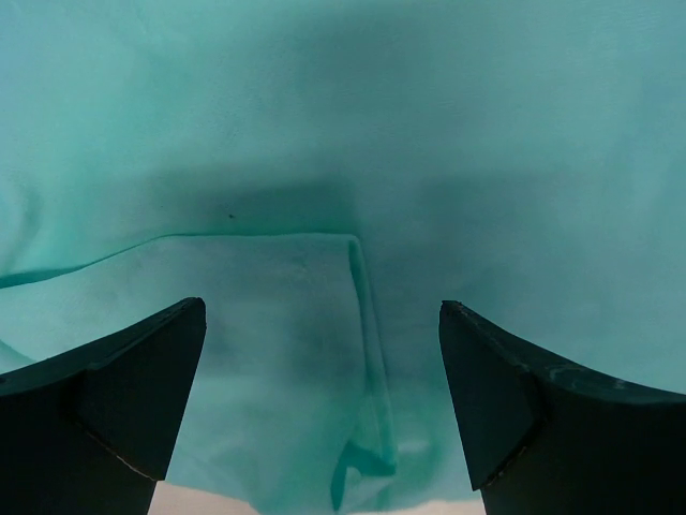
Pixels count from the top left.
Depth comparison of the point at column 443, row 255 and the point at column 599, row 60: the farther is the point at column 443, row 255.
Comparing the point at column 323, row 253 and the point at column 264, row 373, the more distant object is the point at column 264, row 373.
The point at column 416, row 278 is more remote from the camera than the point at column 542, row 86 by 3.6 cm.
The actual distance between the point at column 264, row 373 and the point at column 599, row 60 is close to 16.5 cm.
From where the picture was taken, the point at column 500, row 158 is about 13.5 cm away.
The vector from the point at column 323, row 253 to the point at column 542, row 86 has a length of 8.8 cm.
The point at column 416, row 278 lies at a distance from the point at column 500, row 158 of about 5.2 cm.
